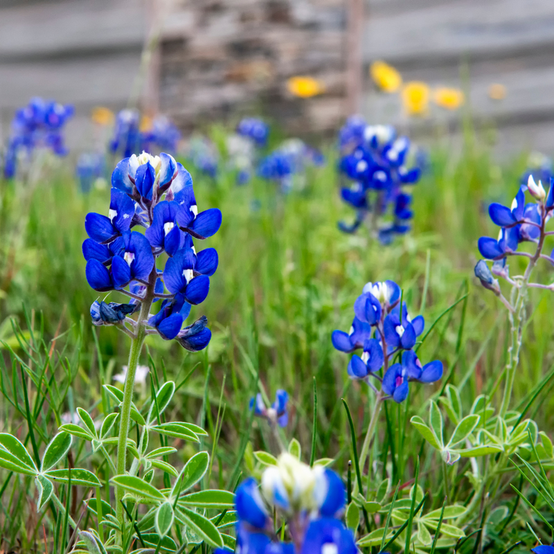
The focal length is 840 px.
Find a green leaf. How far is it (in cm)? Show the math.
Position in the image: (75, 476)
Edges: (44, 473), (99, 481)
Size in the image = sqrt((99 - 44)^2 + (481 - 473)^2) = 56 px
Real size ≈ 2.2 cm
Depth = focal length * real size / size in the image = 840 * 2.2 / 56 = 33.0 cm
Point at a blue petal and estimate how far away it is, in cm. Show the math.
Position in the image: (250, 504)
Edges: (243, 481), (258, 528)
Size in the image = sqrt((258 - 243)^2 + (528 - 481)^2) = 49 px
Real size ≈ 1.5 cm
Depth = focal length * real size / size in the image = 840 * 1.5 / 49 = 25.7 cm
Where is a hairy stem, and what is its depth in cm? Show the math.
Position in the image: (130, 388)
Edges: (120, 523), (153, 267)
Size in the image = sqrt((153 - 120)^2 + (523 - 267)^2) = 258 px
Real size ≈ 9.9 cm
Depth = focal length * real size / size in the image = 840 * 9.9 / 258 = 32.2 cm
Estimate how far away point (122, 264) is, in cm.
31.7
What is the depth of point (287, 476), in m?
0.252
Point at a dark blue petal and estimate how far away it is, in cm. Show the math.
Position in the image: (333, 495)
Edges: (331, 516), (334, 472)
Size in the image = sqrt((334 - 331)^2 + (516 - 472)^2) = 44 px
Real size ≈ 1.3 cm
Depth = focal length * real size / size in the image = 840 * 1.3 / 44 = 24.8 cm
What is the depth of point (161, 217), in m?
0.325
